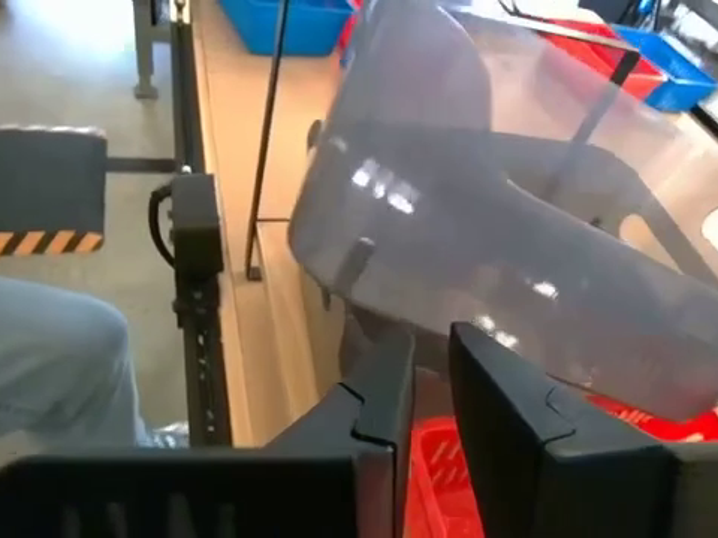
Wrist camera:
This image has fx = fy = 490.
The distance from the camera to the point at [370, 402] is 68 millimetres.
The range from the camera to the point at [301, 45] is 520 millimetres.
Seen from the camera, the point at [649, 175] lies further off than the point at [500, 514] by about 199 millimetres.
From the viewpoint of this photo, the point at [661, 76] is 632 millimetres away.
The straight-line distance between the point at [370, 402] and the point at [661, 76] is 757 millimetres.
